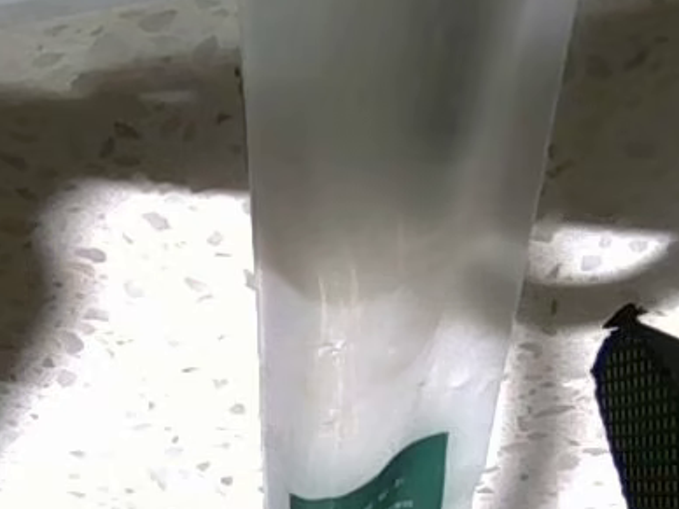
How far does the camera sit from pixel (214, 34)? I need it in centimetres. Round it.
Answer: 14 cm
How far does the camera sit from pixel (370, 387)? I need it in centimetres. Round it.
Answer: 16 cm
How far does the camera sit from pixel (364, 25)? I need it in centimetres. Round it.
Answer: 12 cm
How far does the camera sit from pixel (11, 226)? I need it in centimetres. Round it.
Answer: 16 cm
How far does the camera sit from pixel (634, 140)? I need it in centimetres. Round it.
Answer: 15 cm
